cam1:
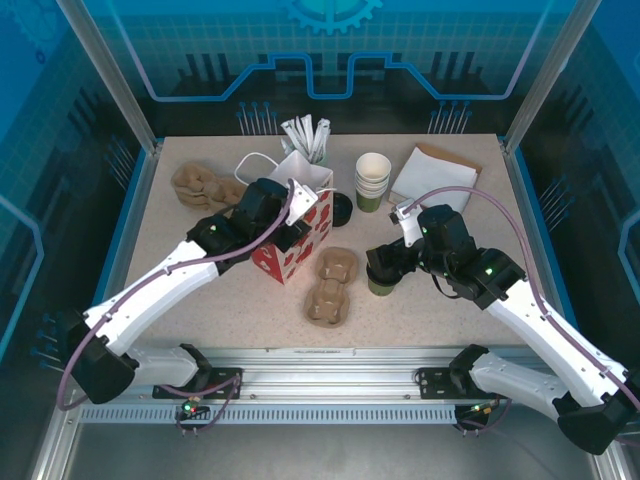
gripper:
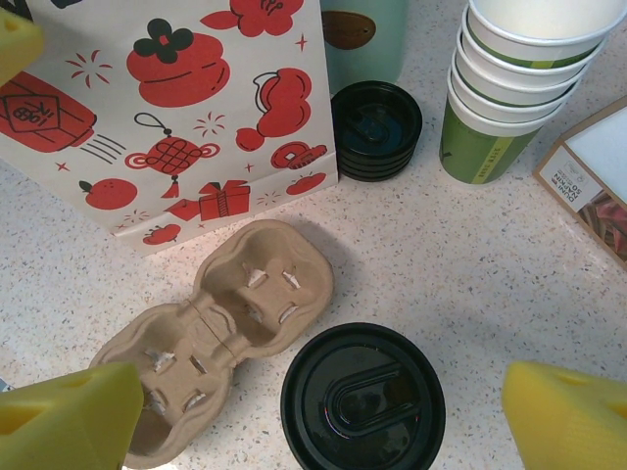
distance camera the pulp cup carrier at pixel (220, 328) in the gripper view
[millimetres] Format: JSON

{"estimate_mm": 300}

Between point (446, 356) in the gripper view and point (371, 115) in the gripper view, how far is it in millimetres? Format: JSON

{"estimate_mm": 233}

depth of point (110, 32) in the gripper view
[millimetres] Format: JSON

{"estimate_mm": 190}

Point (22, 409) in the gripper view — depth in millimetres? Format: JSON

{"estimate_mm": 71}

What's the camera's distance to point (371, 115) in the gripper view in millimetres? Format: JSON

{"estimate_mm": 375}

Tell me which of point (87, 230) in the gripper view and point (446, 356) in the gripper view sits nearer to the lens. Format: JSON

{"estimate": "point (446, 356) in the gripper view"}

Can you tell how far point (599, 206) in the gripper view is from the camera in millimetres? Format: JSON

{"estimate_mm": 317}

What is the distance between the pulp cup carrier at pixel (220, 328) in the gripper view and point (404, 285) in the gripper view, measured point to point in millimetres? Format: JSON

{"estimate_mm": 162}

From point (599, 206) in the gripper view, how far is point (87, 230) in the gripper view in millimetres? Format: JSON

{"estimate_mm": 485}

